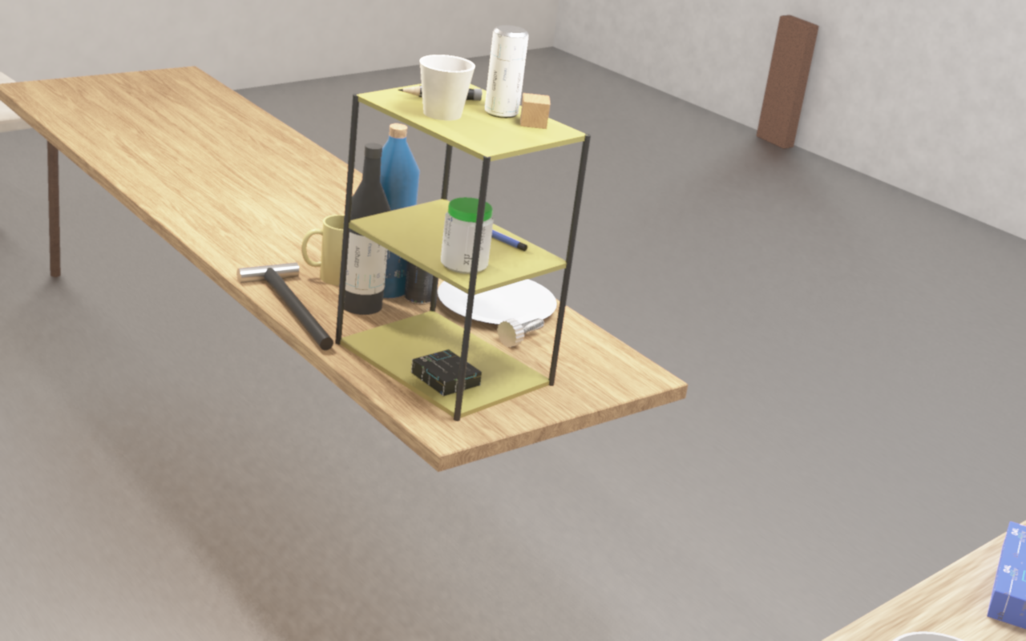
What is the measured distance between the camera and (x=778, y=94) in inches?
222.09

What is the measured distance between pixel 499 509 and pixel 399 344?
82.0cm

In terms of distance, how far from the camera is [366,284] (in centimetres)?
257.1

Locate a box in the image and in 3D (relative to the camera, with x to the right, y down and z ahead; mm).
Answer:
(444, 372), at (-110, 83, 2367)

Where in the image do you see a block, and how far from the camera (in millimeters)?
(535, 110), 2242 millimeters

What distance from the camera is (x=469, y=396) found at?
2360mm

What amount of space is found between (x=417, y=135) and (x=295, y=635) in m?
2.864

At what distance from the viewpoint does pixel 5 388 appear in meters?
3.419

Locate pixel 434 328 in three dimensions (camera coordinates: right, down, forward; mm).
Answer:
(-136, 15, 2560)

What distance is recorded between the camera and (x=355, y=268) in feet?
8.394

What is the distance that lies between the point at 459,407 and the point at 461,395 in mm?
21

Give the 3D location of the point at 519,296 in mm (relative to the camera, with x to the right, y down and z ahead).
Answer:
(13, -44, 2730)

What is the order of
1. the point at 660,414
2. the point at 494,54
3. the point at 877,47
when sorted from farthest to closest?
the point at 877,47 → the point at 660,414 → the point at 494,54

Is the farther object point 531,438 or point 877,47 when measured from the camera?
point 877,47

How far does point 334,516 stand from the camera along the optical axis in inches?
122.43

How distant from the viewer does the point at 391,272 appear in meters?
2.646

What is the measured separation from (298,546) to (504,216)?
6.364ft

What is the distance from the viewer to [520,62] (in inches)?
88.35

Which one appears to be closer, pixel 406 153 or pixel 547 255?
pixel 547 255
